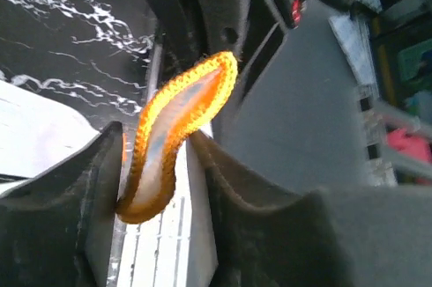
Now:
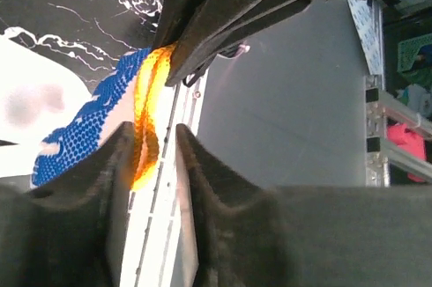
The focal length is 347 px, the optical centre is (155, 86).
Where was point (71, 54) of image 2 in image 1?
[73, 94]
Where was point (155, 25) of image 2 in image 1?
[147, 60]
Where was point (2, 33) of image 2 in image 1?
[10, 81]
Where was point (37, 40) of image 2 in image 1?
[42, 85]
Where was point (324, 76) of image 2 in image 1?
[314, 90]
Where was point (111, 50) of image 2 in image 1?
[108, 87]
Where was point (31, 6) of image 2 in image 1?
[34, 56]
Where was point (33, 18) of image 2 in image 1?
[37, 65]
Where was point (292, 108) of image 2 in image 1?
[286, 124]
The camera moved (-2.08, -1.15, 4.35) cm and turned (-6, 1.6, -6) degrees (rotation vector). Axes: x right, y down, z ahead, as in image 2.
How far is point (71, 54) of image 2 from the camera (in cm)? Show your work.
In image 1: (73, 94)
Lens distortion: small
Corrected for the turn = (73, 94) rotated by (6, -1.6, 6) degrees = (64, 48)
Disparity in x = 64 − 71 = -7 px, too small to triangulate
Estimated depth ≈ 41.7 cm
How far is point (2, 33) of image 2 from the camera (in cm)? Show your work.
In image 1: (10, 81)
Lens distortion: small
Corrected for the turn = (10, 81) rotated by (6, -1.6, 6) degrees = (0, 28)
Disparity in y = 28 − 33 = -5 px, too small to triangulate
Estimated depth ≈ 38.0 cm
